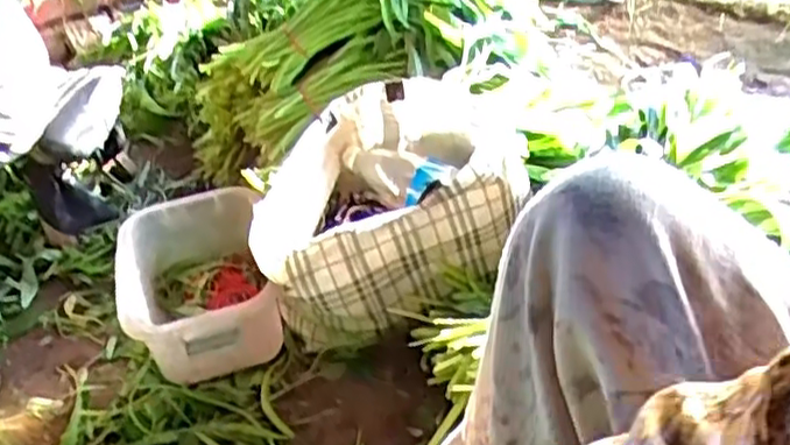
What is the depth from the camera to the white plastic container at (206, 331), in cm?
95.9
